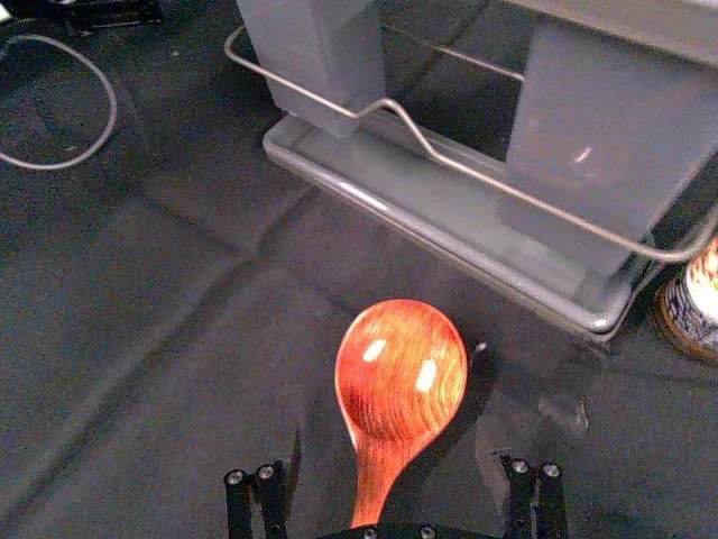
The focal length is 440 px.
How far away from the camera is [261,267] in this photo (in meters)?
0.272

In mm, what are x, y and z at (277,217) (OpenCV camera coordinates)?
(-52, -34, 284)

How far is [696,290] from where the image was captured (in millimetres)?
187

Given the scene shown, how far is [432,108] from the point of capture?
310mm

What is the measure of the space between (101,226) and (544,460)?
0.310m

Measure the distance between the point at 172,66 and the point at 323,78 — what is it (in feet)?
0.712

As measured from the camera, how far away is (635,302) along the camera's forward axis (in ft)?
0.760

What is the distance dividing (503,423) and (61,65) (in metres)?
0.451

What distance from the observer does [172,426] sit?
0.244 metres

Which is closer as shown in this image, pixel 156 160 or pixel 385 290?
pixel 385 290

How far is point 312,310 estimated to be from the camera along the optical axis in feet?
0.839

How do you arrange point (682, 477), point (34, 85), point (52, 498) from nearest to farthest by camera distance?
1. point (682, 477)
2. point (52, 498)
3. point (34, 85)

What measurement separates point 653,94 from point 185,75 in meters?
0.346

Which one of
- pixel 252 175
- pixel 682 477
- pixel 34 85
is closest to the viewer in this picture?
pixel 682 477

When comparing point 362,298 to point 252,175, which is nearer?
point 362,298

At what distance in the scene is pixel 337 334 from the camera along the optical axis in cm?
24.8

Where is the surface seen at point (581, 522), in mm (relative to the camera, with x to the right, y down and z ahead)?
(101, 114, 197)

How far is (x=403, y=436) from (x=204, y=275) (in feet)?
0.516

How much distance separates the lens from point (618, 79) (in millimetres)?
126

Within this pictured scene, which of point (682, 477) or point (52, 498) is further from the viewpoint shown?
point (52, 498)

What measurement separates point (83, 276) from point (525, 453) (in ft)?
0.946

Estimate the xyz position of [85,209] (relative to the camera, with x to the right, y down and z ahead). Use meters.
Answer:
(-0.195, -0.044, 0.314)

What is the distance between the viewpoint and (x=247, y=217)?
289 millimetres
